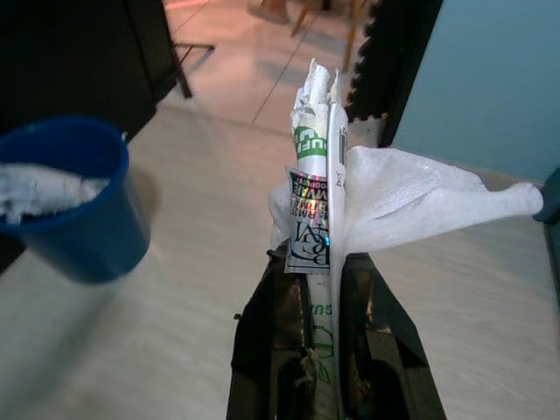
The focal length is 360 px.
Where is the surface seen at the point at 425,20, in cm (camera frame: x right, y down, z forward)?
(31.5, -39.9, 76.5)

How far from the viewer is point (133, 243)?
830mm

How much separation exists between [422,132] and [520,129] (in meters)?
0.223

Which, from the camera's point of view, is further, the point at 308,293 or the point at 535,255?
the point at 535,255

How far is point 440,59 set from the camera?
806 millimetres

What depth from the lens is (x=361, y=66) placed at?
1.022m

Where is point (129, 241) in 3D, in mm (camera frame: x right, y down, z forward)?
(-340, 80, 811)

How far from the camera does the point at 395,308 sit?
72 millimetres

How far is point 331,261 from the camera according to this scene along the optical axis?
7.6 cm

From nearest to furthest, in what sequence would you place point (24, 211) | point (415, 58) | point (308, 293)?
point (308, 293) → point (24, 211) → point (415, 58)

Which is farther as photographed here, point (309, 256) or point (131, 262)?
point (131, 262)

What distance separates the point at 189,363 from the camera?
75.0cm

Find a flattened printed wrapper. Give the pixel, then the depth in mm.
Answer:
[313,188], 75 mm

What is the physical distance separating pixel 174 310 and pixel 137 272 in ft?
0.456

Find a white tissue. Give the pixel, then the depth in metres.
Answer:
(410, 205), 0.096 metres

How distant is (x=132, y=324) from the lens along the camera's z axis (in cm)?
80.3

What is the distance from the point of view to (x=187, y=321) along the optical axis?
2.620 ft

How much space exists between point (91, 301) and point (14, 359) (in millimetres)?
185

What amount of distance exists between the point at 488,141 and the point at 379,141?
333 millimetres
